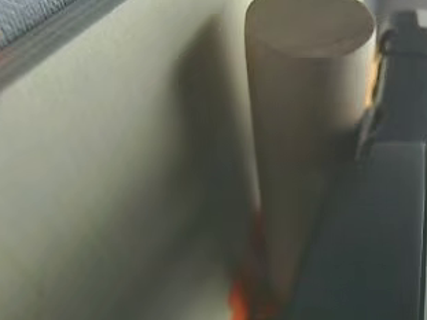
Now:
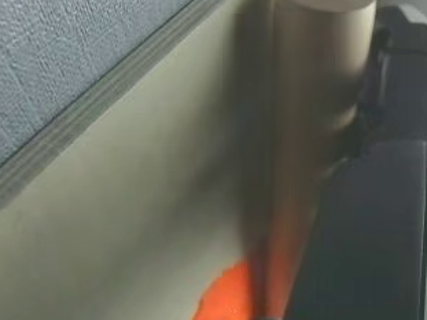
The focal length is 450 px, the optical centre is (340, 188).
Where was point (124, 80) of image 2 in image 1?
moved
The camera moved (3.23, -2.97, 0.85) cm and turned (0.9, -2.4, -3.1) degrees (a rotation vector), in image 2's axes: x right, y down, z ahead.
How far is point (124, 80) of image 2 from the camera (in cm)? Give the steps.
Same point in image 1: it moved, so can't triangulate
Depth by eye ≈ 8.8 cm
